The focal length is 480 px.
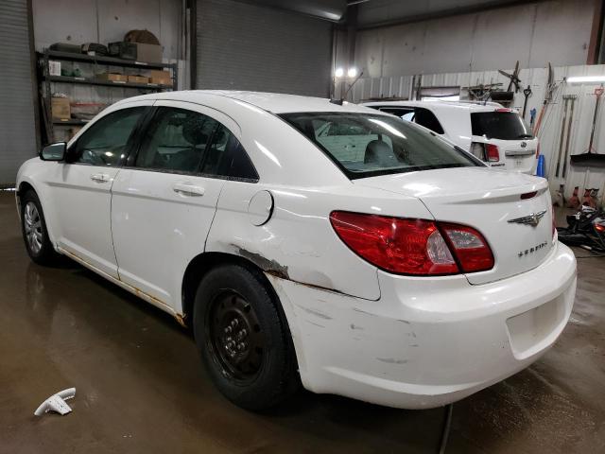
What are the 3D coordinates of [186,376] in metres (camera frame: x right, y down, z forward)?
(-0.58, 0.75, 2.38)

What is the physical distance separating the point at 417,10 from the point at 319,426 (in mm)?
11624

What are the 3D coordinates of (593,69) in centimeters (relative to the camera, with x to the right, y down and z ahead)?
(516, -279, 845)

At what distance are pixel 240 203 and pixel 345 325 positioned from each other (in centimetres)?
67

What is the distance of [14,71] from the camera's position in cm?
838

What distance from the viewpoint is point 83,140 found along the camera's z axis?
128 inches

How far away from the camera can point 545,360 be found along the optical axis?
8.95 ft

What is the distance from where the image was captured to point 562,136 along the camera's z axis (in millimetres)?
8961

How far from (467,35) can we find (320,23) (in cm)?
383

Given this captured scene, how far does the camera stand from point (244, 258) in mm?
1957

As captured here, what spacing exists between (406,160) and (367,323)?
0.91 m

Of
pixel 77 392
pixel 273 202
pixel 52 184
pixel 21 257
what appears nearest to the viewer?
pixel 273 202

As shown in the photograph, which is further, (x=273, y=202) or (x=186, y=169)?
(x=186, y=169)

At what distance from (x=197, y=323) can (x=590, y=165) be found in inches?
350

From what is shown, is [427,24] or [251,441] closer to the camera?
[251,441]

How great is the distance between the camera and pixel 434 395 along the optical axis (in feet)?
5.17

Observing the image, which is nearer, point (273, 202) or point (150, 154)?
point (273, 202)

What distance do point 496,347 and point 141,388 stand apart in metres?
1.60

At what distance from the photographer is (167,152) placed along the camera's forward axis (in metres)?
2.52

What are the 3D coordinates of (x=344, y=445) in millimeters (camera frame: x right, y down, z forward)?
(170, 883, 1928)

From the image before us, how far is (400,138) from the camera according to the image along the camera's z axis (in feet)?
7.98

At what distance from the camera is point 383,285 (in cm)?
156

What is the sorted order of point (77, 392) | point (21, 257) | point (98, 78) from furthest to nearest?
point (98, 78), point (21, 257), point (77, 392)
